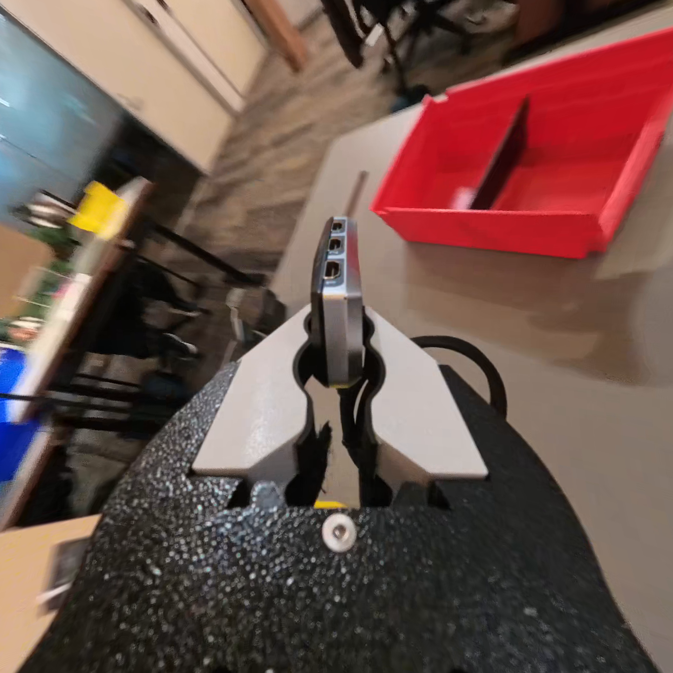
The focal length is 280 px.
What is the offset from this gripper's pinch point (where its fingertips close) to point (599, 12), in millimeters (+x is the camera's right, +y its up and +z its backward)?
(1112, 1352, -1041)

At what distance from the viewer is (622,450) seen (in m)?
0.274

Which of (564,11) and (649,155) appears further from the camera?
(564,11)

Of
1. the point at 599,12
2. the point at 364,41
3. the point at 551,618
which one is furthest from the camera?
the point at 364,41

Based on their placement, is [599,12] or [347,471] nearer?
[347,471]

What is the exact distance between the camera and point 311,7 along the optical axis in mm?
3267

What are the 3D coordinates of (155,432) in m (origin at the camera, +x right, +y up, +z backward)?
(-1.142, -0.606, -1.778)

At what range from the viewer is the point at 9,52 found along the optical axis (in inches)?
94.04

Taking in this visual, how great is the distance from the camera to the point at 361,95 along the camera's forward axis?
2.136 m

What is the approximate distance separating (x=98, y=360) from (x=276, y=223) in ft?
8.650

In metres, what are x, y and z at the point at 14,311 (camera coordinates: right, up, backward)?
(-1.305, 0.102, -1.145)

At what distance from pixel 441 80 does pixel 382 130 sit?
1.530 meters

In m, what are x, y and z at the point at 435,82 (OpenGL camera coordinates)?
(0.598, 1.529, -1.698)

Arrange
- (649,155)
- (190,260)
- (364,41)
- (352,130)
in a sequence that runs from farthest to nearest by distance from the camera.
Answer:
(190,260) > (352,130) > (364,41) > (649,155)

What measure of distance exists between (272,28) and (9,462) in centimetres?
388.1

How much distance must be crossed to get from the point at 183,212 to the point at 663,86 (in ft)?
13.825

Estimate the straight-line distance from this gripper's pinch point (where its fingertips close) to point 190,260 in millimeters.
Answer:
3372

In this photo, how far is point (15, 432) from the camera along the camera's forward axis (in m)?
1.239

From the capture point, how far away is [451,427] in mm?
73

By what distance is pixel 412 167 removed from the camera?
0.474m

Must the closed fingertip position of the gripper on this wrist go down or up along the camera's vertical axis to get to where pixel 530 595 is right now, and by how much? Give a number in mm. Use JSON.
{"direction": "down", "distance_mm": 55}

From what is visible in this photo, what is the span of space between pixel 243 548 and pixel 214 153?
183.55 inches

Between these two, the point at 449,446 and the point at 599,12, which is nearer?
the point at 449,446

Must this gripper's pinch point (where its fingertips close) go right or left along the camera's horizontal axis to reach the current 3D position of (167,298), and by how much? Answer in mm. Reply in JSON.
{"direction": "left", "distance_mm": 1232}

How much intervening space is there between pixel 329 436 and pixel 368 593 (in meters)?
0.444

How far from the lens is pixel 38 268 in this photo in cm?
116.8

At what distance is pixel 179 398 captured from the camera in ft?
6.459
